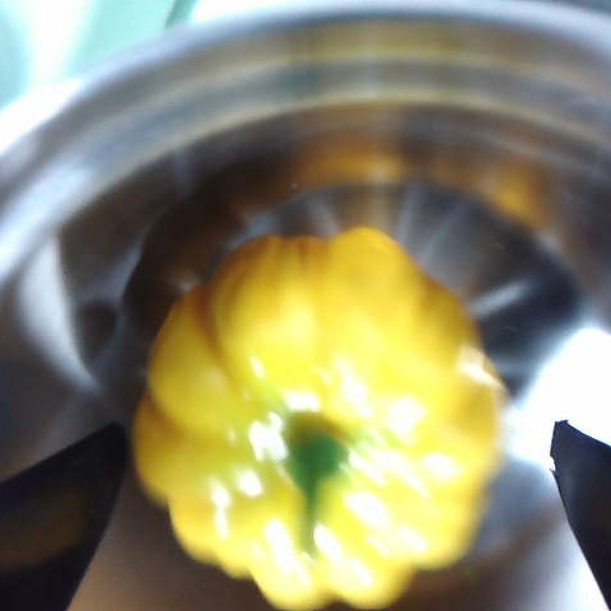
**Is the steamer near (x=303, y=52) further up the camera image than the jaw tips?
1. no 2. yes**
2

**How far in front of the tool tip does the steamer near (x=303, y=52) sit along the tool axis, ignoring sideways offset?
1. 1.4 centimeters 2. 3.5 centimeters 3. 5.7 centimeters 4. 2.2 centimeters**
3

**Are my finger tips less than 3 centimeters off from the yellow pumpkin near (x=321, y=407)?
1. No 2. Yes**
2

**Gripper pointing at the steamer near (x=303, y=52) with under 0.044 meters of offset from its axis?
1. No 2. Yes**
1

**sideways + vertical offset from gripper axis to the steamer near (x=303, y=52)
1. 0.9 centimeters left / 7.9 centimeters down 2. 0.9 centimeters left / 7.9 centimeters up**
2

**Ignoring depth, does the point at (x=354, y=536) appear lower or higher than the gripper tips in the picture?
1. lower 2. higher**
1

